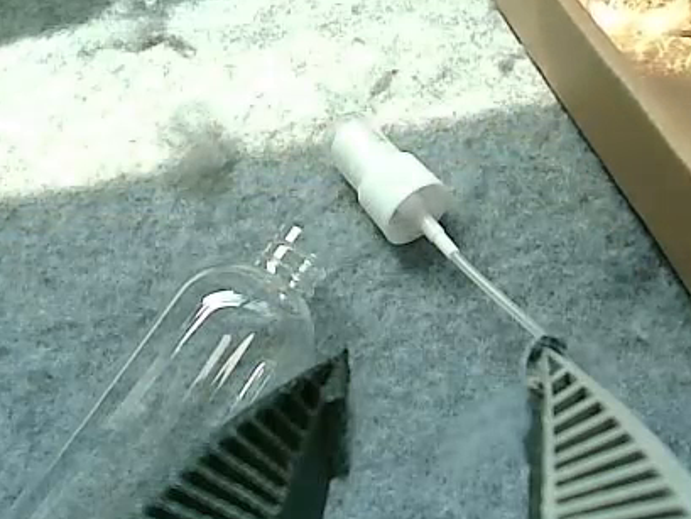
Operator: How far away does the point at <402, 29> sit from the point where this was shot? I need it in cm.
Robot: Roughly 26.9 cm.
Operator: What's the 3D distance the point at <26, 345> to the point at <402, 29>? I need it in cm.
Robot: Roughly 16.3 cm.
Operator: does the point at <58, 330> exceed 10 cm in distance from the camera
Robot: Yes.
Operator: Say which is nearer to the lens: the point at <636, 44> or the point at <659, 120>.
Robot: The point at <659, 120>.
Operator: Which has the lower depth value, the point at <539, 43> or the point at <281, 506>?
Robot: The point at <281, 506>.
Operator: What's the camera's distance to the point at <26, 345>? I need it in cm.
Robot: Roughly 24.0 cm.
